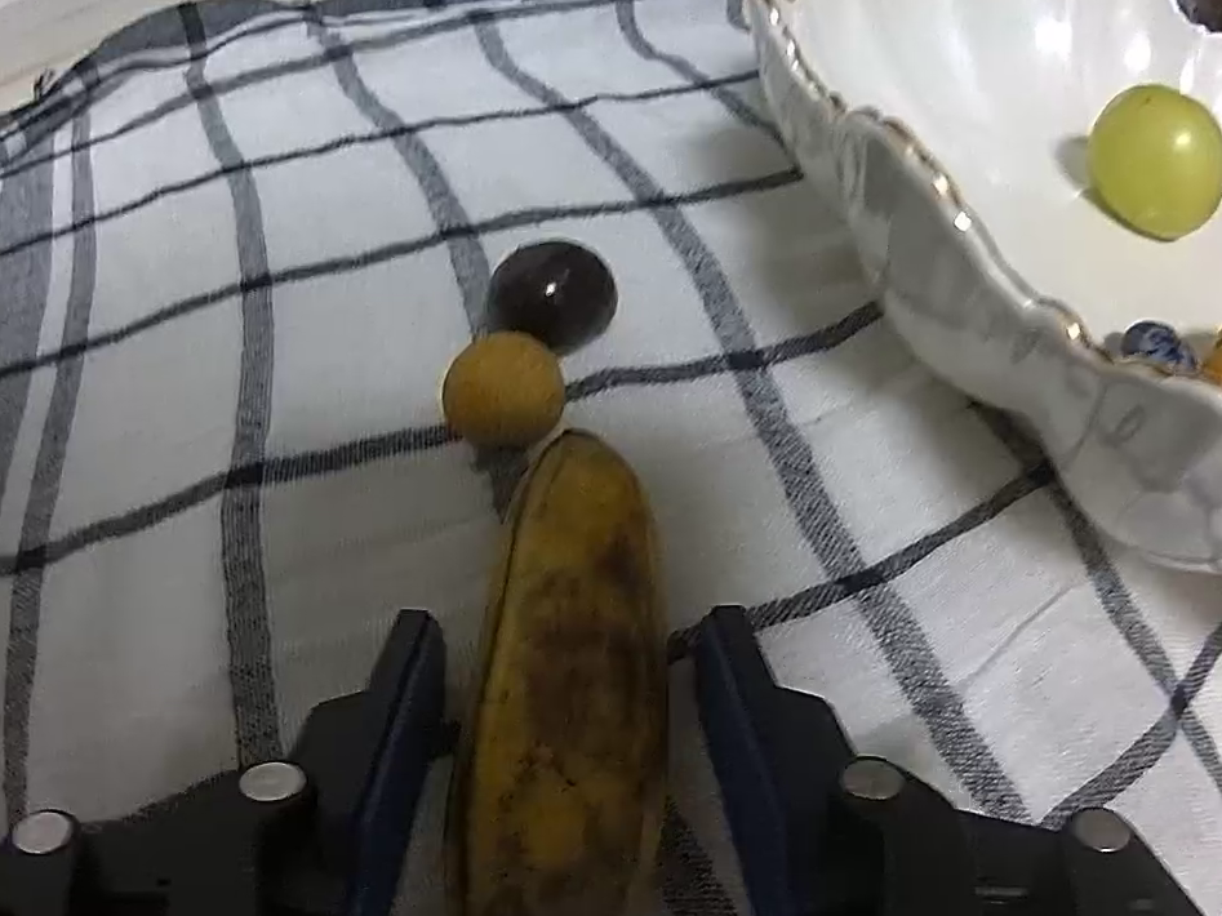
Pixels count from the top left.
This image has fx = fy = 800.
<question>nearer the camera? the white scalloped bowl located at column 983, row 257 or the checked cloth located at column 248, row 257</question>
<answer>The white scalloped bowl.</answer>
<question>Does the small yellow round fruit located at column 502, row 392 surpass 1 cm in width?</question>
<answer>Yes.</answer>
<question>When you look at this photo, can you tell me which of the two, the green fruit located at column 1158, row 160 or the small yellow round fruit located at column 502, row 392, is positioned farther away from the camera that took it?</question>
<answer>The green fruit.</answer>
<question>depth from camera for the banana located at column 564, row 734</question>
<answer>9.6 cm.</answer>
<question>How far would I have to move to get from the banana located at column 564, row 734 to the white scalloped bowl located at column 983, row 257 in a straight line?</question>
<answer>8.5 cm.</answer>
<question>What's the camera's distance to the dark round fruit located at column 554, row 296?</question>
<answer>15.9 cm.</answer>
